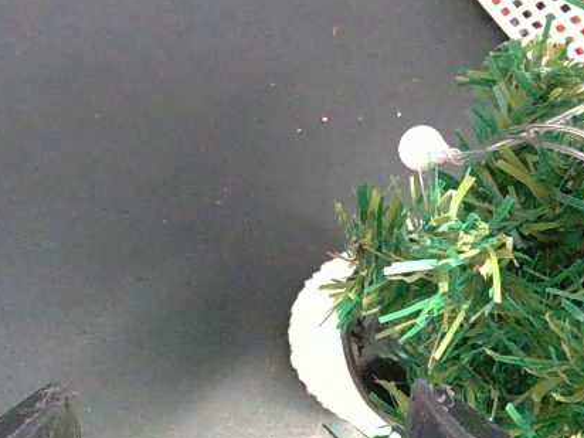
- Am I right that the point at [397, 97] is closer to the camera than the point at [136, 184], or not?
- no
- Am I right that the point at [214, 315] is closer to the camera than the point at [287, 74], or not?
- yes
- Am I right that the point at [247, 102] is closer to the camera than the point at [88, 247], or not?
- no
